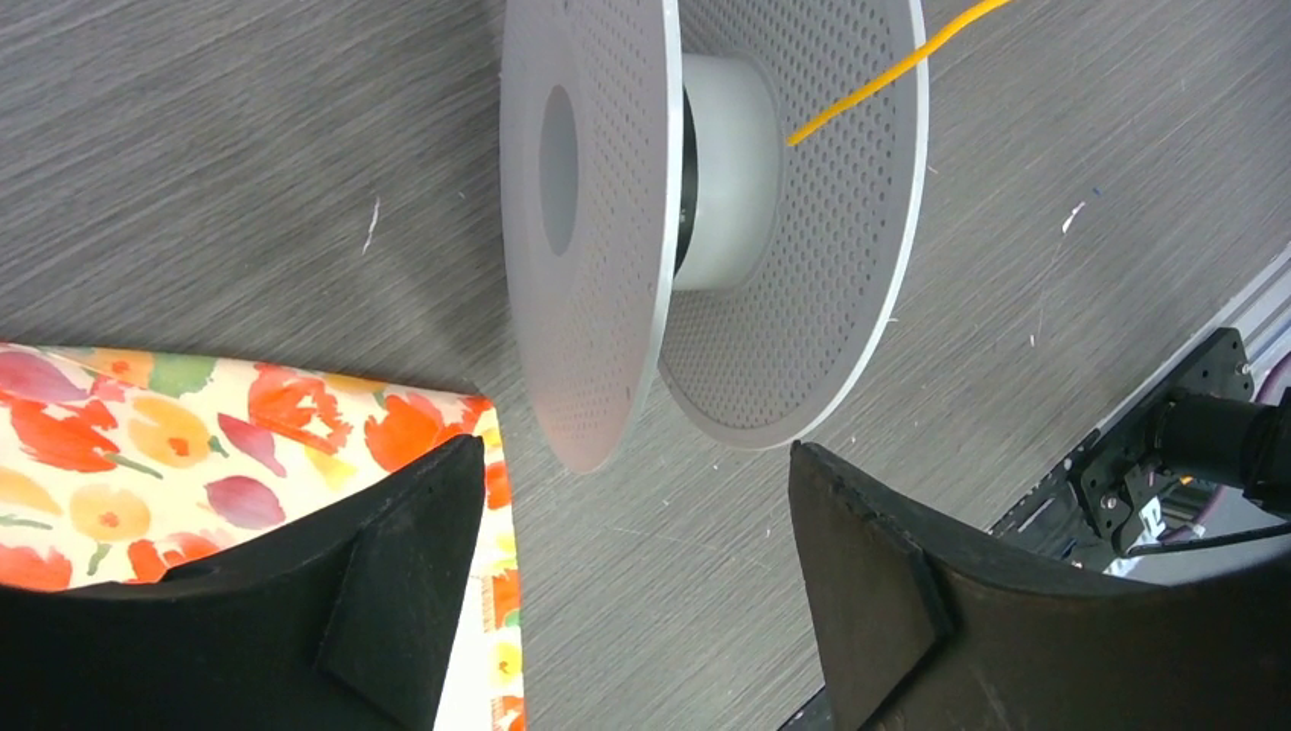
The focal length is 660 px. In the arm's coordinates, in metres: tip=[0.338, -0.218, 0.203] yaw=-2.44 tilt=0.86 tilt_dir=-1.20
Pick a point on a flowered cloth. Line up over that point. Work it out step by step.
Flowered cloth: pixel (172, 453)
Going straight down, the gripper lands at: (591, 426)
Offset right in the image ~ -0.136 m
Offset up in the image ~ -0.025 m
Image right, in the arm's axes = (cos(yaw), sin(yaw)) = (cos(-2.44), sin(-2.44)) = (-0.764, -0.645)
Image up, in the arm's axes = (-sin(yaw), cos(yaw)) = (0.645, -0.764)
Move = offset right * image right + offset up * image up = -0.136 * (-0.764, -0.645) + (-0.025) * (0.645, -0.764) = (0.088, 0.107) m
New position = tip + move = (0.338, -0.218) + (0.088, 0.107) = (0.426, -0.111) m
Length of the move = sqrt(0.088**2 + 0.107**2) = 0.139 m
Lined up before the move (within 0.02 m)? 0.139 >= 0.02, so no
